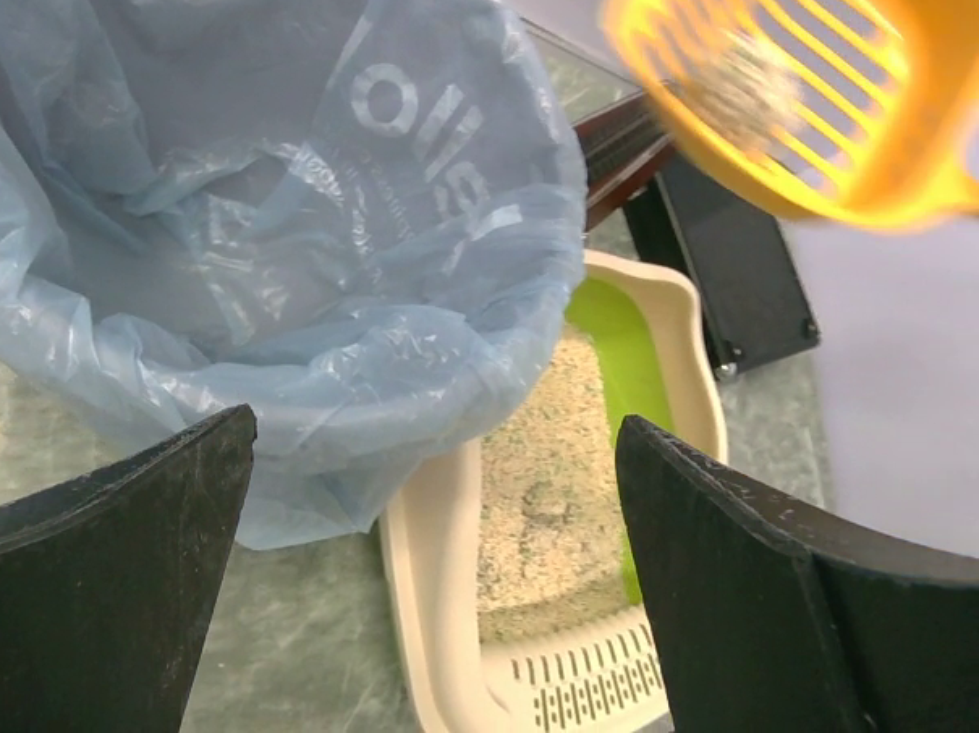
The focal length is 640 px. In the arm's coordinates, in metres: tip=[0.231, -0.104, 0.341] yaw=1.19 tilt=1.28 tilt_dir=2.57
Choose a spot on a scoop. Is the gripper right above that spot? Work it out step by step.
Scoop: at (801, 70)
Going straight down, the gripper lands at: (330, 462)
Error right in the image ≈ 0.097 m
Error up in the image ≈ 0.114 m
Image right, in the arm's axes = (cos(yaw), sin(yaw)) = (cos(1.19), sin(1.19)) = (0.372, 0.928)
Image up, in the arm's axes = (-sin(yaw), cos(yaw)) = (-0.928, 0.372)
Move = error right × image right + error up × image up = 0.097 × (0.372, 0.928) + 0.114 × (-0.928, 0.372) = (-0.070, 0.132) m
Target = tip + move = (0.231, -0.104) + (-0.070, 0.132) = (0.161, 0.028) m
Distance to move = √((-0.070)² + 0.132²) = 0.149 m
Lined up (within 0.02 m)? 0.149 ≥ 0.02, so no
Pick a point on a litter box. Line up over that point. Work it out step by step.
Litter box: at (429, 588)
Going straight down, the gripper lands at: (330, 462)
Error right in the image ≈ 0.130 m
Error up in the image ≈ -0.042 m
Image right, in the arm's axes = (cos(yaw), sin(yaw)) = (cos(1.19), sin(1.19)) = (0.372, 0.928)
Image up, in the arm's axes = (-sin(yaw), cos(yaw)) = (-0.928, 0.372)
Move = error right × image right + error up × image up = 0.130 × (0.372, 0.928) + (-0.042) × (-0.928, 0.372) = (0.087, 0.105) m
Target = tip + move = (0.231, -0.104) + (0.087, 0.105) = (0.318, 0.001) m
Distance to move = √(0.087² + 0.105²) = 0.136 m
Already lined up (within 0.02 m)? 0.136 ≥ 0.02, so no
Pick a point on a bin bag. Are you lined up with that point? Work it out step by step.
Bin bag: at (267, 167)
Going straight down, the gripper lands at: (330, 462)
Error right in the image ≈ 0.003 m
Error up in the image ≈ 0.216 m
Image right, in the arm's axes = (cos(yaw), sin(yaw)) = (cos(1.19), sin(1.19)) = (0.372, 0.928)
Image up, in the arm's axes = (-sin(yaw), cos(yaw)) = (-0.928, 0.372)
Move = error right × image right + error up × image up = 0.003 × (0.372, 0.928) + 0.216 × (-0.928, 0.372) = (-0.199, 0.083) m
Target = tip + move = (0.231, -0.104) + (-0.199, 0.083) = (0.032, -0.021) m
Distance to move = √((-0.199)² + 0.083²) = 0.216 m
Lined up (within 0.02 m)? 0.216 ≥ 0.02, so no
